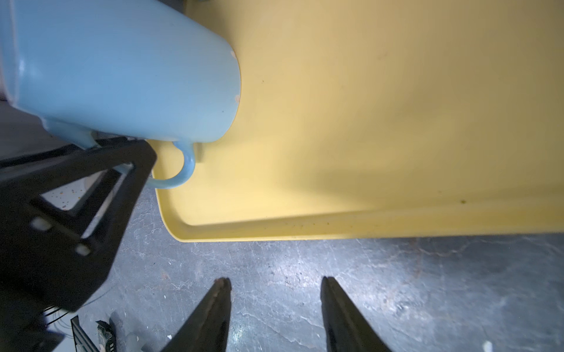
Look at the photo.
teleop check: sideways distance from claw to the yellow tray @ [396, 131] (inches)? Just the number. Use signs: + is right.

+2.5

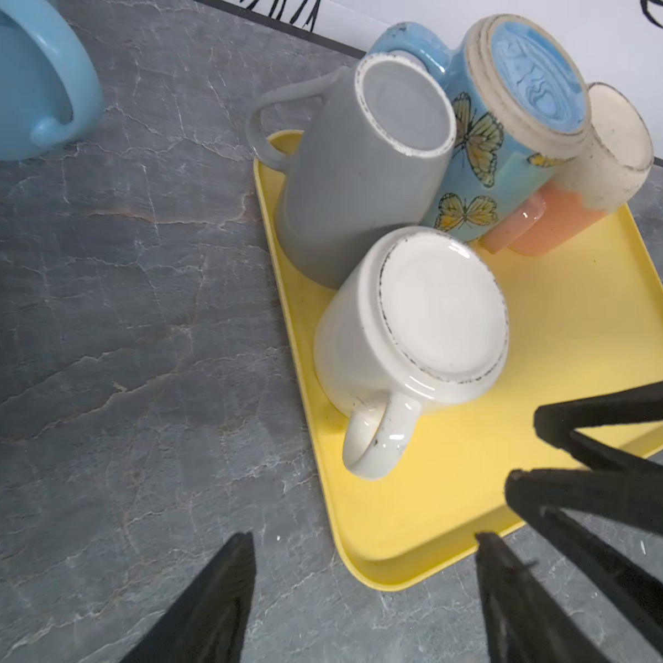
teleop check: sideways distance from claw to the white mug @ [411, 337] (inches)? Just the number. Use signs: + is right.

+0.8

